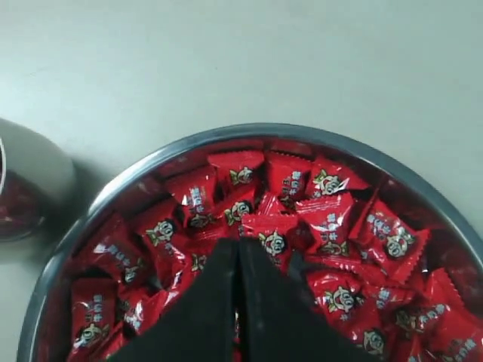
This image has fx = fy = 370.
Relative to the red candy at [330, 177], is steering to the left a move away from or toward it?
away from
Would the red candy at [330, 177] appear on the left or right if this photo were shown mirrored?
left
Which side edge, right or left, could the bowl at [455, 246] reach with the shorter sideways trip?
right
